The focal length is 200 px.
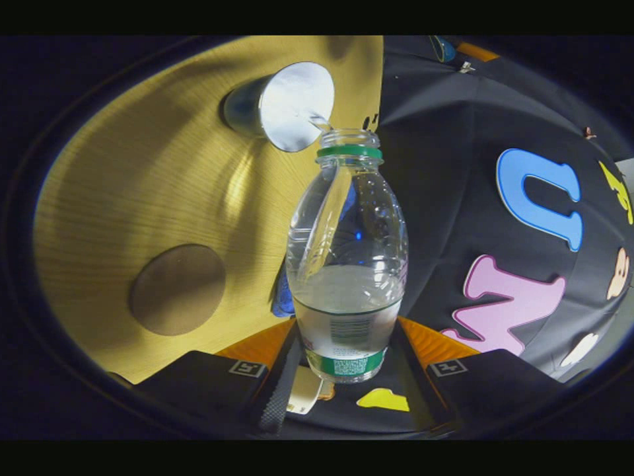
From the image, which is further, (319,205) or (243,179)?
(243,179)

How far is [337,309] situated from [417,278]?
0.361m

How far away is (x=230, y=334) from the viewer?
0.658 feet

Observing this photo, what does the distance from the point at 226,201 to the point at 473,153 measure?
578 mm

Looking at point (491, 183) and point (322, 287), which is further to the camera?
point (491, 183)

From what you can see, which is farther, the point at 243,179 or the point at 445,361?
the point at 243,179

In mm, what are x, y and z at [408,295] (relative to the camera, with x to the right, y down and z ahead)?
(195, 140, 382)

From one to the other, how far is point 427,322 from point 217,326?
0.400 m

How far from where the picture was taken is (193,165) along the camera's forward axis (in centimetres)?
10.0

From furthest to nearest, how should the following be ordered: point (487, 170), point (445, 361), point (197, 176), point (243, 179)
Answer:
point (487, 170) > point (243, 179) > point (197, 176) > point (445, 361)

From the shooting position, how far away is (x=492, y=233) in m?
0.317

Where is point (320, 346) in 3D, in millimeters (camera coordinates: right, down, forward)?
(0, 74, 105)

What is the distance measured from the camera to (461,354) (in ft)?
0.210

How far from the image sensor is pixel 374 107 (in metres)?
0.407

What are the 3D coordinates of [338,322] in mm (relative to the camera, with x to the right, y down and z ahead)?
(10, 48, 93)

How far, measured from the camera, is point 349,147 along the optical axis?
0.296 feet

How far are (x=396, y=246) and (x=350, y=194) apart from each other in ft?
0.118

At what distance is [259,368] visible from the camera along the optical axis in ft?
0.222

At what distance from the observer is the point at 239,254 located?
0.620 feet

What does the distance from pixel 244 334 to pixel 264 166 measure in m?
0.241

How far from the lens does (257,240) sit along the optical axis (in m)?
0.214

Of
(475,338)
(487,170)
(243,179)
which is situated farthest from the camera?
(487,170)

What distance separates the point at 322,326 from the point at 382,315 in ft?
0.108
